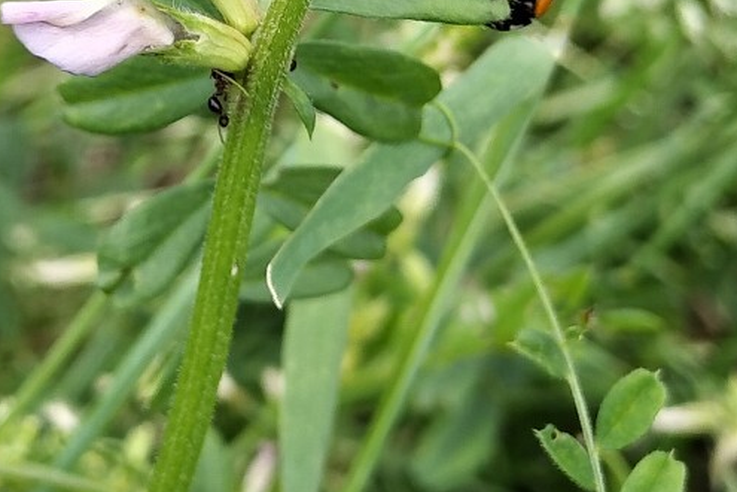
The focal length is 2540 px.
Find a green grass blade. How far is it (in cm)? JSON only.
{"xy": [297, 479], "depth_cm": 21.6}
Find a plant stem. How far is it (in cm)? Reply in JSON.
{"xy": [230, 243], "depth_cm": 17.6}
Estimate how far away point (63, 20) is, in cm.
17.0
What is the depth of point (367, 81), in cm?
19.5
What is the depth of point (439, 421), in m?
0.293
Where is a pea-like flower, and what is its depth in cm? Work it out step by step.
Location: (119, 33)
Endpoints: (0, 20), (249, 45)
Size in pixels = √((249 − 0)² + (45 − 20)²) = 250 px
Actual size ≈ 1.7 cm
Depth = focal length × actual size ÷ size in pixels = 2540 × 1.7 ÷ 250 = 17.3 cm
